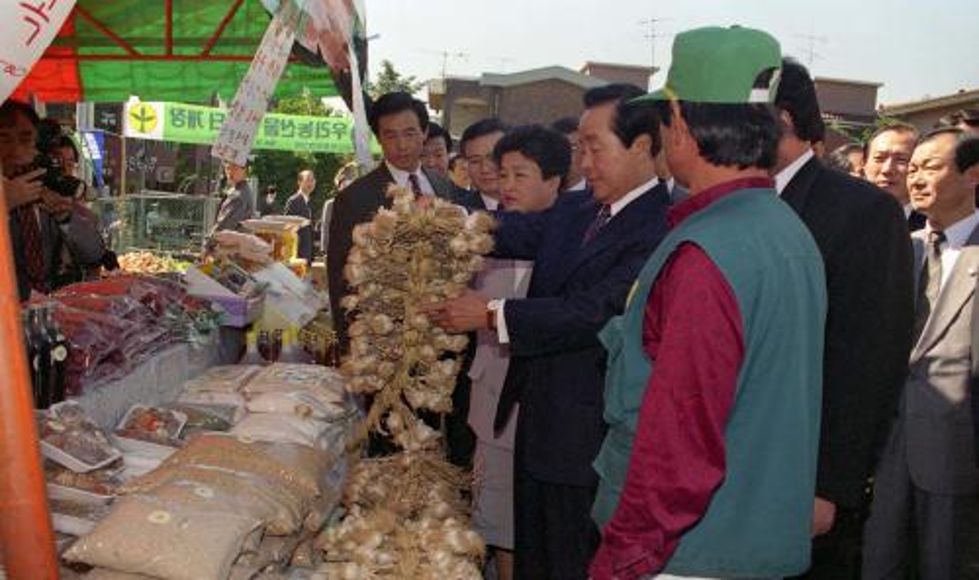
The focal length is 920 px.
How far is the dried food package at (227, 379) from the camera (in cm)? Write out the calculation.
Endpoints: (184, 389), (261, 366)
Real span: about 33.6 cm
Span in the image = sqrt((261 - 184)^2 + (389 - 366)^2) = 80 px
Depth = focal length * real span / span in the image = 920 * 33.6 / 80 = 386.4 cm
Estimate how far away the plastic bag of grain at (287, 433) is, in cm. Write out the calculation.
Endpoints: (231, 427), (331, 438)
Real span: about 35.7 cm
Span in the image = sqrt((331 - 231)^2 + (438 - 427)^2) = 101 px
Depth = focal length * real span / span in the image = 920 * 35.7 / 101 = 325.2 cm
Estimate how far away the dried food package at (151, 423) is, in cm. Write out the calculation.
Endpoints: (119, 422), (183, 435)
Real span: about 22.5 cm
Span in the image = sqrt((183 - 119)^2 + (435 - 422)^2) = 65 px
Depth = focal length * real span / span in the image = 920 * 22.5 / 65 = 318.5 cm
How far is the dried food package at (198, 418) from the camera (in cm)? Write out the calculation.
Endpoints: (168, 406), (235, 409)
Real span: about 24.6 cm
Span in the image = sqrt((235 - 168)^2 + (409 - 406)^2) = 67 px
Depth = focal length * real span / span in the image = 920 * 24.6 / 67 = 337.8 cm
